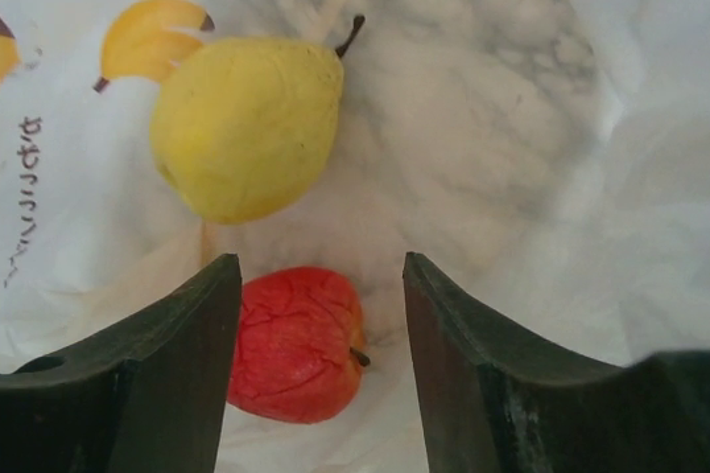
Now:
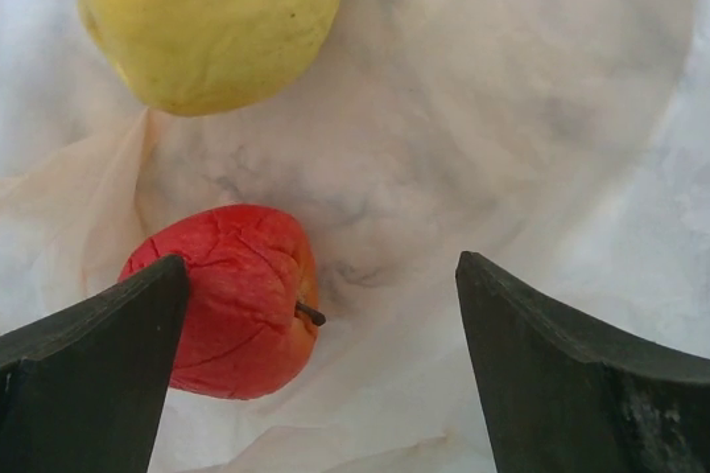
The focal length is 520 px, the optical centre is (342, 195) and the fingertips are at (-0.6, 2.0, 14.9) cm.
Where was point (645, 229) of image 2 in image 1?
[592, 275]
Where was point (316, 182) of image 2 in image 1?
[335, 263]
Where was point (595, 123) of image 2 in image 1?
[544, 200]
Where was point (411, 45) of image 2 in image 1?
[397, 152]
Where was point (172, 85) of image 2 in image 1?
[224, 206]
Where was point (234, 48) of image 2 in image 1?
[263, 174]
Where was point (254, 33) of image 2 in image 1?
[276, 162]
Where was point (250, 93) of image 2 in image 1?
[277, 203]
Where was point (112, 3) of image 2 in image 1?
[180, 157]
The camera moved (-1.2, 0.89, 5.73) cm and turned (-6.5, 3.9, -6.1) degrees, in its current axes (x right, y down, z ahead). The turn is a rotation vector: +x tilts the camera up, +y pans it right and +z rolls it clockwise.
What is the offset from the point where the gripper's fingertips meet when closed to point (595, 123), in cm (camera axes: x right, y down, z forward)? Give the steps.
In image 1: (544, 200)
Lens distortion: small
Without the rotation = (544, 200) rotated by (6.5, -3.9, 6.1) degrees = (506, 161)
Parallax in x = 506 - 595 = -89 px
Pixels from centre = 506 - 342 = 164 px
Depth = (focal length * move right - pixels from centre * move ahead) / parallax = (520 * (-1.2) - 164 * 5.73) / (-89) = (-624 - 939.72) / (-89) = -1563.72 / (-89) = 17.6 cm
Right of the camera = (x - centre x) * depth / focal length = (595 - 342) * 17.6 / 520 = 8.6 cm
Down from the camera = (y - centre y) * depth / focal length = (123 - 195) * 17.6 / 520 = -2.4 cm
From the fingertips = (right, down, depth) - fingertips = (8.6, -2.4, 17.6) - (-0.6, 2.0, 14.9) = (9.2, -4.4, 2.7) cm
Between the fingers? no
